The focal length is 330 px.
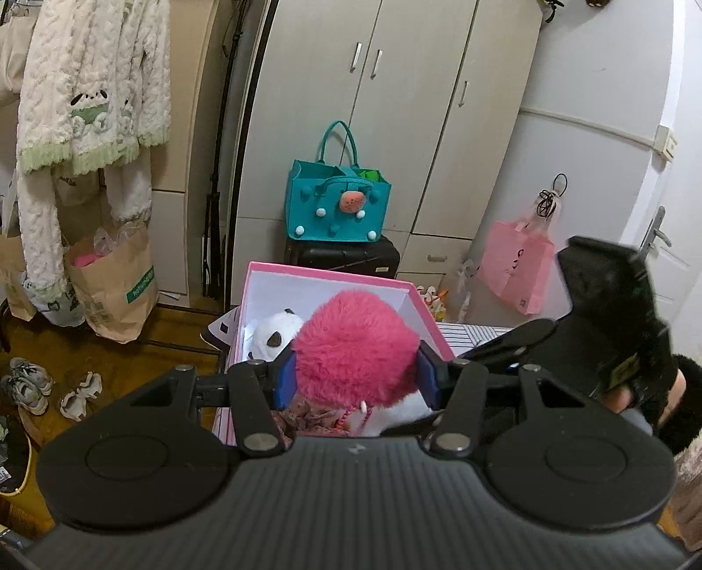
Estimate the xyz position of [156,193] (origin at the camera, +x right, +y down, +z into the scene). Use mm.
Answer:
(-727, -282, 1023)

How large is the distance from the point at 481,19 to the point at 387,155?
0.680 meters

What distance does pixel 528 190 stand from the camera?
1.149 meters

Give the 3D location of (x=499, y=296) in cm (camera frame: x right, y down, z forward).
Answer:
(55.3, 9.8, 116.4)

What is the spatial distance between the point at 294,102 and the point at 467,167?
0.724 metres

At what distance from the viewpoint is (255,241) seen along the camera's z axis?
1125 millimetres

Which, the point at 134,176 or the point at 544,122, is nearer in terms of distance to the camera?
the point at 134,176

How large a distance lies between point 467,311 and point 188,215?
4.112 feet

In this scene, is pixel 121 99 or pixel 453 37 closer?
pixel 121 99

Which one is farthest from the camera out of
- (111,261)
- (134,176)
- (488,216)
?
(488,216)

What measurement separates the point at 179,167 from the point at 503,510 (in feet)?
4.035

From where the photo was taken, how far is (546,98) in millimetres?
1031

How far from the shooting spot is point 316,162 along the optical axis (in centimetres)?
101.0

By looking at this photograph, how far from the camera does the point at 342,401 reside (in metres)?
0.131

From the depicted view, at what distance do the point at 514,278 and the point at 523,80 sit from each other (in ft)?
2.744

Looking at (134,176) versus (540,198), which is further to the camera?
(540,198)

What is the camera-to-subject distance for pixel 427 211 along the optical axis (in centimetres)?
128.6

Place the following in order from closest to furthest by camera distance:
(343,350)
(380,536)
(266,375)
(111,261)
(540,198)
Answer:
(380,536), (266,375), (343,350), (111,261), (540,198)

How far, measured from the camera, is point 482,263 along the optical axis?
4.136ft

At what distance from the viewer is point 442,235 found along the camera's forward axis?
1379mm

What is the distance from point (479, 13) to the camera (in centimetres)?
87.3

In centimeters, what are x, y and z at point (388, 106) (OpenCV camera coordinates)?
(11.8, -55.6, 100.9)

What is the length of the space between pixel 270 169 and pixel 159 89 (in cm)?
45.6
